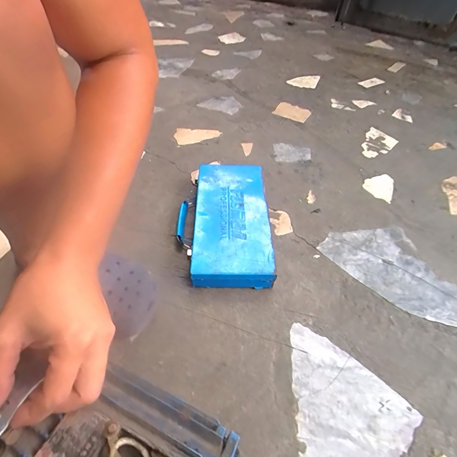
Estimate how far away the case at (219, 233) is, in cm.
59.5
